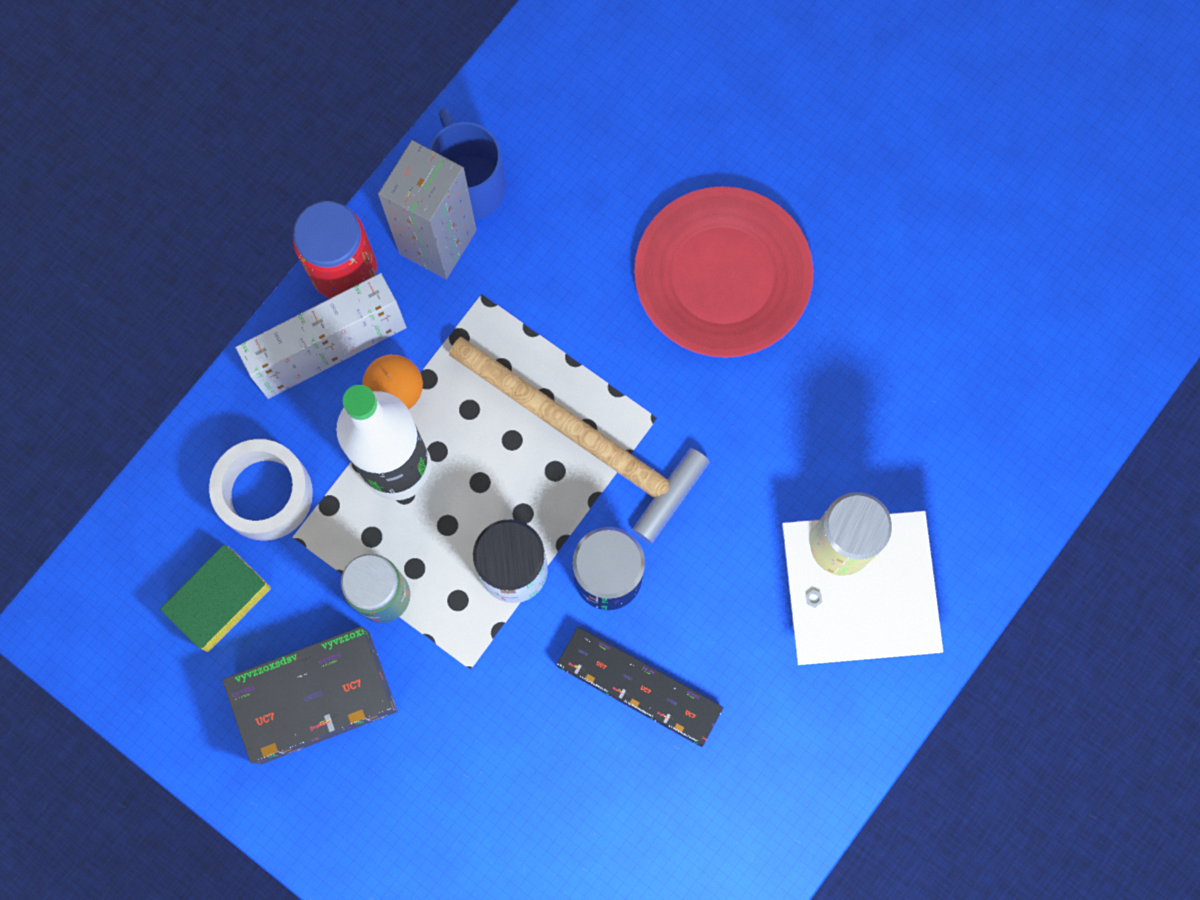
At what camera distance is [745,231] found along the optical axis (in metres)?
1.924

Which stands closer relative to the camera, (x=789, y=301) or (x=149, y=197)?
(x=789, y=301)

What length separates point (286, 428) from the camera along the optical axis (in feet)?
6.169

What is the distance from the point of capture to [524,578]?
1.733 metres

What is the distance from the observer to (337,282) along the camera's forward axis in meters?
1.841

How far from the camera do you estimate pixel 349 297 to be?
1.807 metres

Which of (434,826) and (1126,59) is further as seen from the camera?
(1126,59)

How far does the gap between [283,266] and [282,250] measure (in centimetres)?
2.9

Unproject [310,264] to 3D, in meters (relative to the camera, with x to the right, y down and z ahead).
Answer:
(-0.308, -0.197, 1.805)

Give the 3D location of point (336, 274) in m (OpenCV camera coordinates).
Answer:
(-0.282, -0.188, 1.816)

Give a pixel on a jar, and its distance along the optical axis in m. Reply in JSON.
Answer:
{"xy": [375, 588], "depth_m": 1.723}

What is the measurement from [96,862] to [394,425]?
1.364 metres

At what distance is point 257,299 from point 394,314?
1.102 m

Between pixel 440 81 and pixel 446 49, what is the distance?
0.200 ft

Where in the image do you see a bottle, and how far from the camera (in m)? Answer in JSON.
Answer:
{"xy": [383, 443], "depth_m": 1.655}

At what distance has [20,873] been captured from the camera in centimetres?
267.8

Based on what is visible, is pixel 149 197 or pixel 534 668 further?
pixel 149 197

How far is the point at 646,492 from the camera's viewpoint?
1.851 metres

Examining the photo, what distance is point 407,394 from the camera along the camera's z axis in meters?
1.835
